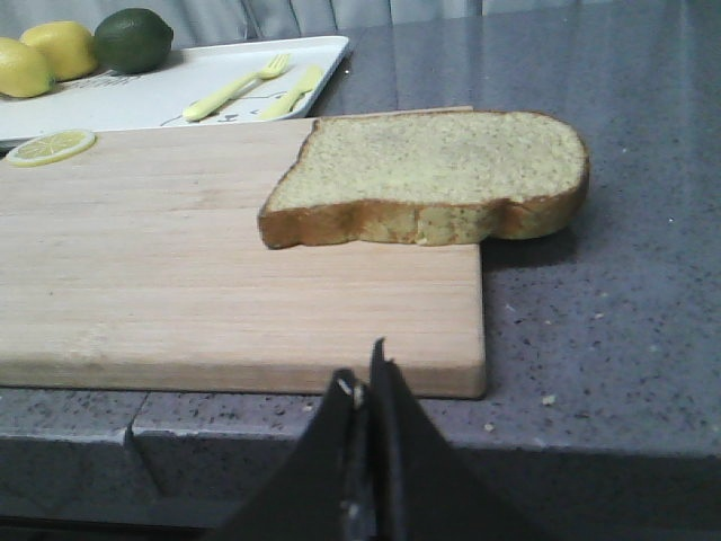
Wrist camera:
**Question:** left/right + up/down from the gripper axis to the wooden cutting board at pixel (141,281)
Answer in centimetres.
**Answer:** Left 9.7 centimetres, down 2.3 centimetres.

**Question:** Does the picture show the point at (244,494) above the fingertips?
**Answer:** No.

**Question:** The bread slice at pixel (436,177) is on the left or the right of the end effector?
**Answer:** Right.

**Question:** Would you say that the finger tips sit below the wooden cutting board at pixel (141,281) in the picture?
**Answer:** Yes.

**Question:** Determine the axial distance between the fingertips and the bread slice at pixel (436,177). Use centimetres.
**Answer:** Approximately 14.9 centimetres.

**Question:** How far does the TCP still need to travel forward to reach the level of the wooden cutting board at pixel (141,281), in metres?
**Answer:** Approximately 0.122 metres.

